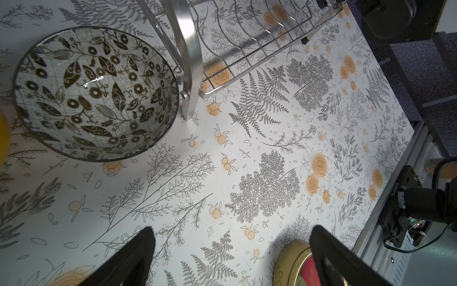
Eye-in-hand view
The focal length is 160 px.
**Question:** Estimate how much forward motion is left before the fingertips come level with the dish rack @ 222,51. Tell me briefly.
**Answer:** 9.5 inches along the approach axis.

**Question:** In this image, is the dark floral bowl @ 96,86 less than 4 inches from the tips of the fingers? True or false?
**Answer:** False.

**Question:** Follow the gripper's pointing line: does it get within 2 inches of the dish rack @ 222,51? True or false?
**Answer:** False.

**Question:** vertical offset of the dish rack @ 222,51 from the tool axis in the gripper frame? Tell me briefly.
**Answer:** Move 3.7 inches up.

